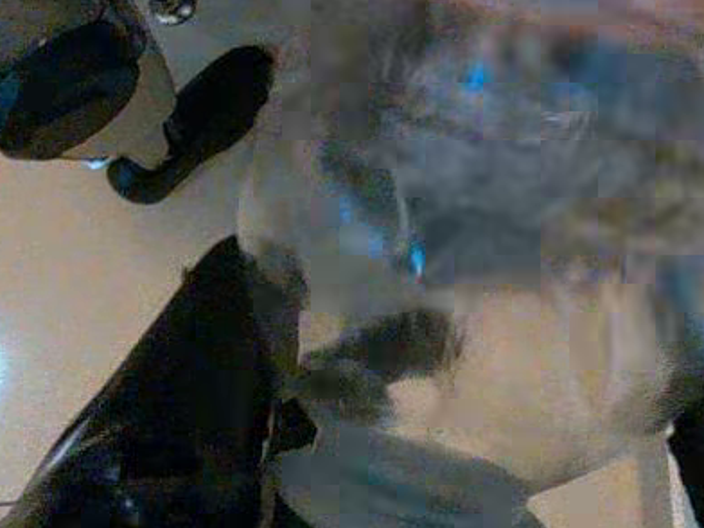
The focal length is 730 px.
Query: The surface at column 69, row 29 and the surface at column 180, row 363: which is further from the camera?
Result: surface at column 69, row 29
Query: Depth estimate for the surface at column 182, row 523, please. Report lengths in mm.
Result: 64
Query: Tell me whether the surface at column 392, row 516 is closer to the camera than the surface at column 187, row 158. Return a boolean.
Result: true
Query: Find the depth of the surface at column 8, row 42. Report lengths in mm.
Result: 297
Query: What depth would a depth sensor at the camera report for the surface at column 92, row 140, in mm?
Result: 391
Query: Based on this photo, what's the distance between the surface at column 8, row 42 and the surface at column 92, row 140, in mm?
Result: 97
